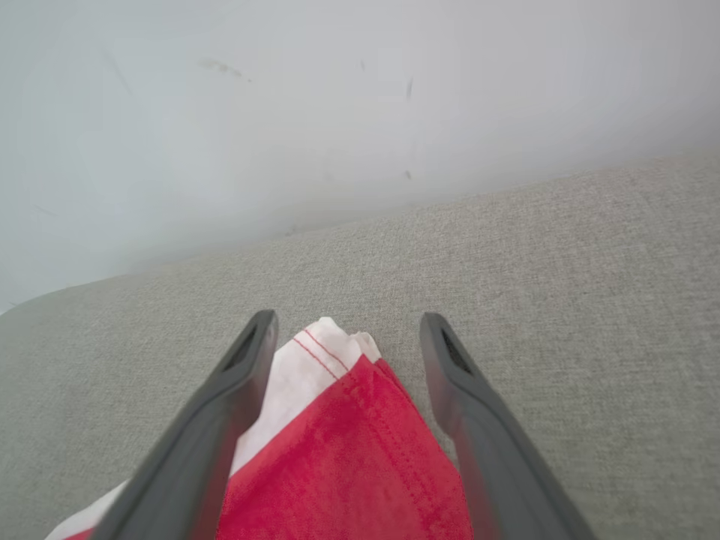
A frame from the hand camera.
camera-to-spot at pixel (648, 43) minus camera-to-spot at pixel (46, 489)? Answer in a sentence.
The camera's distance to the spot at pixel (648, 43) is greater than its distance to the spot at pixel (46, 489) by 4.2 centimeters.
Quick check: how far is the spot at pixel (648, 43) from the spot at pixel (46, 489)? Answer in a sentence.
In the real scene, the spot at pixel (648, 43) and the spot at pixel (46, 489) are separated by 53.5 centimeters, point to point.
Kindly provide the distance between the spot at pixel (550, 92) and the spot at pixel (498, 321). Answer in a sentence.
The spot at pixel (498, 321) lies at a distance from the spot at pixel (550, 92) of about 25.1 centimeters.
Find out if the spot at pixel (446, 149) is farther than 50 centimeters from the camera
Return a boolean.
false
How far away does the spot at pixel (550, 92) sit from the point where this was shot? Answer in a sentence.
The spot at pixel (550, 92) appears at a camera distance of 32.0 centimeters.
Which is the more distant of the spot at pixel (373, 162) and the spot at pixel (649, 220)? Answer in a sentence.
Of the two, the spot at pixel (373, 162) and the spot at pixel (649, 220), the farther is the spot at pixel (373, 162).
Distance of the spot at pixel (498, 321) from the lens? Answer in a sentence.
In camera coordinates, the spot at pixel (498, 321) has a depth of 17.7 centimeters.
